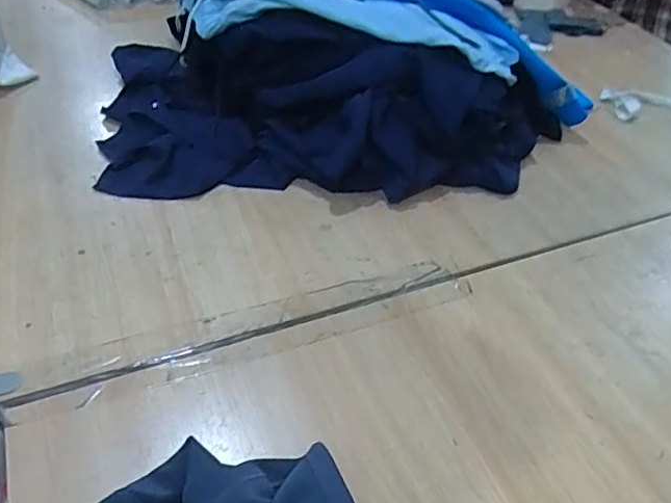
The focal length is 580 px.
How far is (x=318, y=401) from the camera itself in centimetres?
51.1

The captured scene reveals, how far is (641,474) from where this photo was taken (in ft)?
1.604

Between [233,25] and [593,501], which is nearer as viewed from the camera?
[593,501]

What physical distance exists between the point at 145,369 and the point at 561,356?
1.291ft

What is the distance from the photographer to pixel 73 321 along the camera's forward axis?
0.556 metres

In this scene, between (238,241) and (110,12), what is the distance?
68.8 centimetres

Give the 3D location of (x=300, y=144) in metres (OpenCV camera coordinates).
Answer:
(-0.043, -0.130, 0.709)

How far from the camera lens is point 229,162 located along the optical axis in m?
0.726

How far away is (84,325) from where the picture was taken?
553 millimetres

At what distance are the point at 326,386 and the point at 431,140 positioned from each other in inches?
13.65

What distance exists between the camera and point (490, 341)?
0.577m

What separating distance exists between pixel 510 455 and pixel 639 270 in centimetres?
29.7

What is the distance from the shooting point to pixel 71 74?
903 mm

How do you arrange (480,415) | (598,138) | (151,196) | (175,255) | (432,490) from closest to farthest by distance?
(432,490), (480,415), (175,255), (151,196), (598,138)

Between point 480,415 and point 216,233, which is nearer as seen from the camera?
point 480,415

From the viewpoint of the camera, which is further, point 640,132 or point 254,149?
point 640,132

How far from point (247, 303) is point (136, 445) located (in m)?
0.169

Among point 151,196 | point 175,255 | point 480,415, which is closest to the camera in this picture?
point 480,415

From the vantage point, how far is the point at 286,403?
0.510 metres

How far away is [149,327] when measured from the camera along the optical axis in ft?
1.822

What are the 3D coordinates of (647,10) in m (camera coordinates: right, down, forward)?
(0.646, -0.499, 1.199)

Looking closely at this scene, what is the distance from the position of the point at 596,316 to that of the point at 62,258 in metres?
0.564

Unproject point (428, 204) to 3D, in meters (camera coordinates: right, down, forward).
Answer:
(0.114, -0.058, 0.716)
